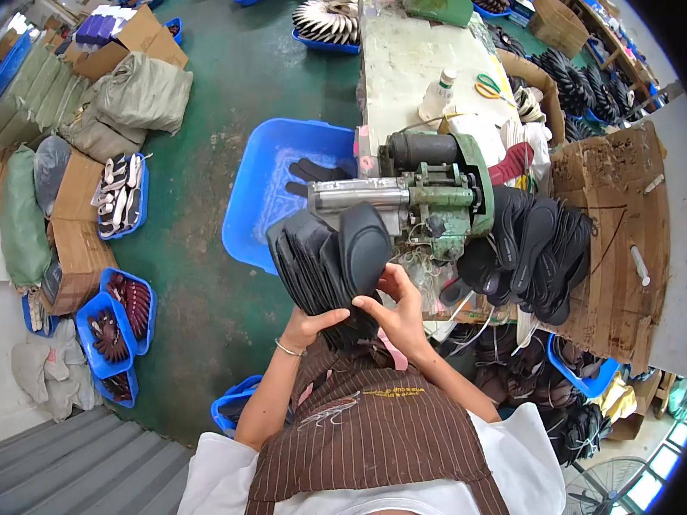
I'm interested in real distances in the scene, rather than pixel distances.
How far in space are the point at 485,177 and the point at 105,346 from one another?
2.118m

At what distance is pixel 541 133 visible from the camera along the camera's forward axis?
0.560 metres

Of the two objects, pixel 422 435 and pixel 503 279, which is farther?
pixel 503 279

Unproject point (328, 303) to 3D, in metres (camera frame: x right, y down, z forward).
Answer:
(-0.019, 0.057, 0.328)

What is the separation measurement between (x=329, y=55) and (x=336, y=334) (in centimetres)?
175.9

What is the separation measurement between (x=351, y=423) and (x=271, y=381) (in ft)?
0.543

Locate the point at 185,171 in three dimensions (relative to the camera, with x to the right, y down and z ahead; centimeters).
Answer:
(-102.6, -58.3, 145.2)

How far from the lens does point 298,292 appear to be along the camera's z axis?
1.057 ft

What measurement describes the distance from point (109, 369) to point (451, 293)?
196.2cm

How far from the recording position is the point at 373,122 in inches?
29.32

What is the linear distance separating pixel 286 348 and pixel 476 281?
1.576 feet

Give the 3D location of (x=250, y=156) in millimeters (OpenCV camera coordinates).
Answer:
(-354, -398, 933)

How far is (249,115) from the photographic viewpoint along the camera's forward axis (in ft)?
4.799

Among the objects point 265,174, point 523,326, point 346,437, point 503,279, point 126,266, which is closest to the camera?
point 346,437

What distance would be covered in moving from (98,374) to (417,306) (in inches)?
76.44

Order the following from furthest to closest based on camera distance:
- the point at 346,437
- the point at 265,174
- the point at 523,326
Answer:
the point at 265,174 > the point at 523,326 > the point at 346,437

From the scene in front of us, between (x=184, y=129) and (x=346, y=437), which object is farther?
(x=184, y=129)

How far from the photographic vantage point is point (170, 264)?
1.463 meters

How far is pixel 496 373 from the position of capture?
115.7 centimetres

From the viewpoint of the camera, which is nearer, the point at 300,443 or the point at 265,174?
the point at 300,443

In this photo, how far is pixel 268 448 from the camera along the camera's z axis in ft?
0.748

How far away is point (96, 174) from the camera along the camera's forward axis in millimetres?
1164

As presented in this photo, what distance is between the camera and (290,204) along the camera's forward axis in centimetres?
106.7
